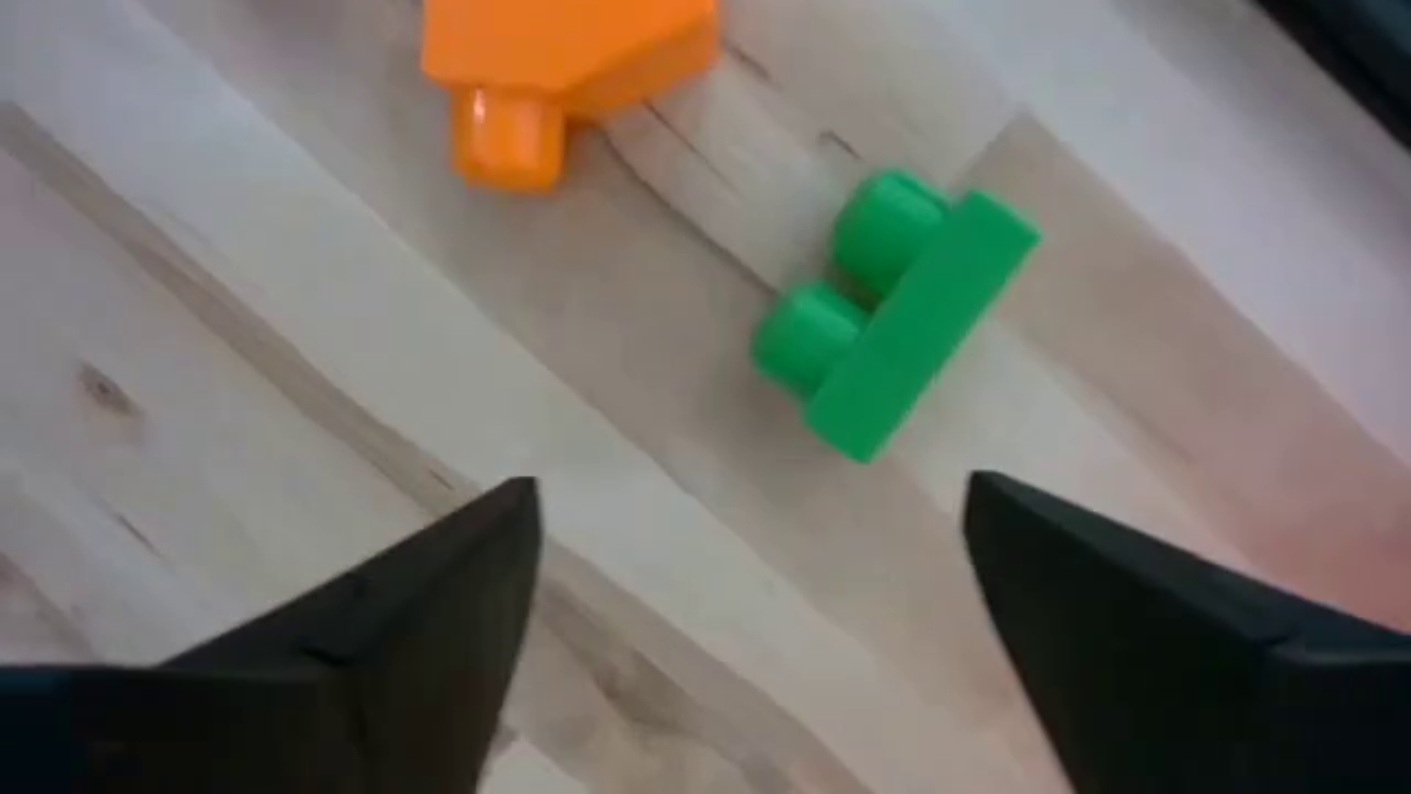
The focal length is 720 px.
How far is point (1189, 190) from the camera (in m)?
0.18
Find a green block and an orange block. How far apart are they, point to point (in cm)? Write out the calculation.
Green block: at (933, 254), depth ≈ 15.8 cm
Orange block: at (541, 62), depth ≈ 15.5 cm
Difference across the image ≈ 9.5 cm
Depth difference = 15.8 - 15.5 = 0.3 cm
Total distance = √(difference across the image² + depth difference²) = √(9.5² + 0.3²) = 9.5 cm
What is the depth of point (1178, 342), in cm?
18.3
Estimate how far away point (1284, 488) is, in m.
0.19
